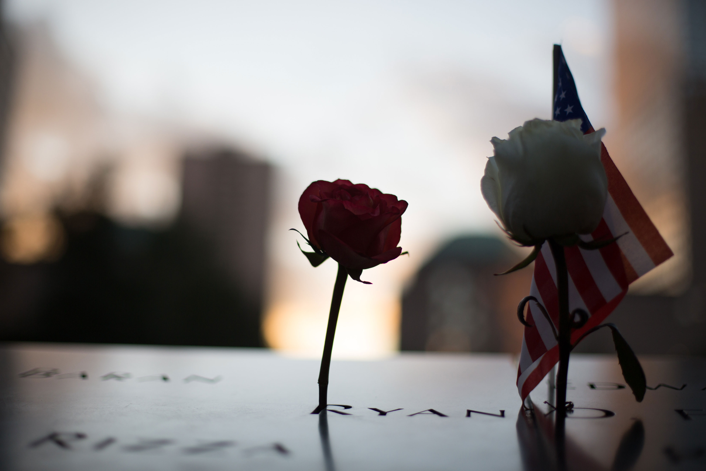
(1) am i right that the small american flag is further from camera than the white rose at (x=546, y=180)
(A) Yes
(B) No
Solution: A
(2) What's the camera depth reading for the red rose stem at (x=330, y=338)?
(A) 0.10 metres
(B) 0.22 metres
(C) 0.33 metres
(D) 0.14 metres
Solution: C
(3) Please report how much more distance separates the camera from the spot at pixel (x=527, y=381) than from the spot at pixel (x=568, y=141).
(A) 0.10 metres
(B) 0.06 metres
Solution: B
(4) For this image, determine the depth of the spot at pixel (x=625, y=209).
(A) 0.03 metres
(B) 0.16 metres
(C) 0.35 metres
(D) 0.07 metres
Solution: C
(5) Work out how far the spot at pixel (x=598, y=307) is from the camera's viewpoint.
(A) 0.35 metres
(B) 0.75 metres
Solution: A
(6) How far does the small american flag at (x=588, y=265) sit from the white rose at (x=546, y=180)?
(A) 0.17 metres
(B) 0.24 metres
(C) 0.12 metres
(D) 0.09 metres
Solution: D
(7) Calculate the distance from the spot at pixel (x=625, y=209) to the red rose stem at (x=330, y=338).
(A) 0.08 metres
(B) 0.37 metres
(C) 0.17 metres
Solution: C
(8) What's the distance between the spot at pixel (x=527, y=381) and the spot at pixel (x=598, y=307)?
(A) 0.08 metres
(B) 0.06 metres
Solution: B
